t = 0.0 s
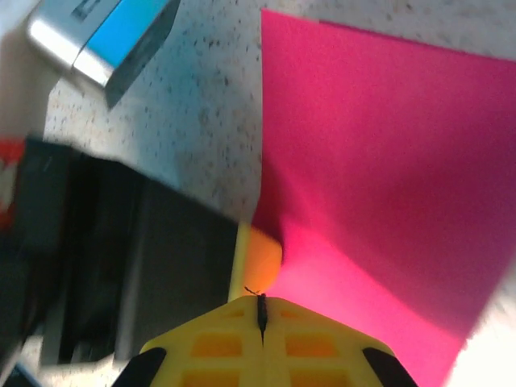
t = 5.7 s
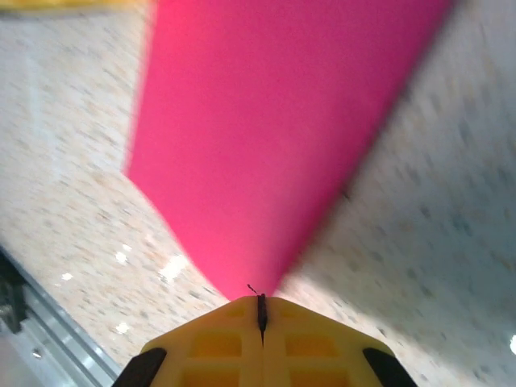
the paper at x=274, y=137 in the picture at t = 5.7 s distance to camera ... 9.9 centimeters.
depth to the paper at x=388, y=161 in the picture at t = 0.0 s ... 11.3 centimeters.
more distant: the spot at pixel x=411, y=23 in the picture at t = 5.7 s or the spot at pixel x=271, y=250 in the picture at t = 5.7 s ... The spot at pixel x=271, y=250 in the picture at t = 5.7 s.
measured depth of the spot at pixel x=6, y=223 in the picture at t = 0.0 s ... 6.4 centimeters.
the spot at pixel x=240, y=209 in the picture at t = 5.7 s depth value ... 11.4 centimeters.
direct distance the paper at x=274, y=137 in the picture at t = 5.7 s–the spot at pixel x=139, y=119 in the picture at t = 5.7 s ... 6.6 centimeters.
